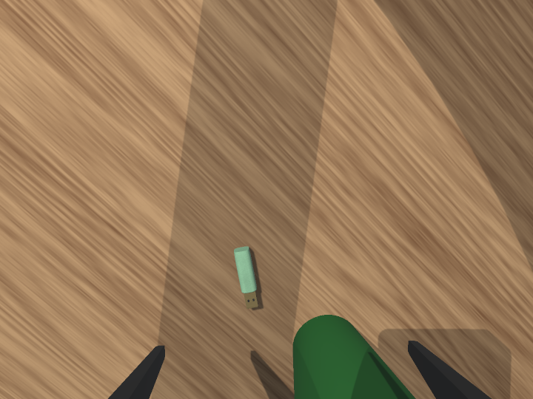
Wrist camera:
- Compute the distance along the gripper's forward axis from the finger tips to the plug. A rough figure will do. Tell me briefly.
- 8 cm more.
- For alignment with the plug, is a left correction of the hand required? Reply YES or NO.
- YES
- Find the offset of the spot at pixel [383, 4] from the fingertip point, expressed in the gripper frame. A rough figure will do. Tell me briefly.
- The move is 7 cm to the right, 18 cm up and 9 cm forward.
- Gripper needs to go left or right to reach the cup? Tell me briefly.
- Easy: right.
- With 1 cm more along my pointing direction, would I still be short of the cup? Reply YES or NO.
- YES
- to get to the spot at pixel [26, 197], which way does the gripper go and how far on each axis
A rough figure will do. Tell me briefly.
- Estimate: 17 cm to the left, 6 cm up and 8 cm forward.
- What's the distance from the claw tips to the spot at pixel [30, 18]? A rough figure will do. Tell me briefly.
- 24 cm from the fingertips.
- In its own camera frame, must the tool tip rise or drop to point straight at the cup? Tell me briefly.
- The answer is down.
